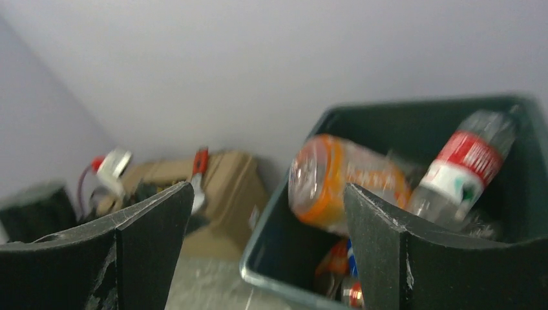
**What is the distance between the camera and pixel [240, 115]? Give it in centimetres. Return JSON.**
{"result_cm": 71.9}

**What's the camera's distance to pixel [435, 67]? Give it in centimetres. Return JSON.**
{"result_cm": 51.2}

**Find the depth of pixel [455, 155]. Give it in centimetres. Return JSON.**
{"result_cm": 32.9}

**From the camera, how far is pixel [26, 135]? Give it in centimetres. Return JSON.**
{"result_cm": 72.8}

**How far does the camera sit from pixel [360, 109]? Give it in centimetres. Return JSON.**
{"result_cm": 44.6}

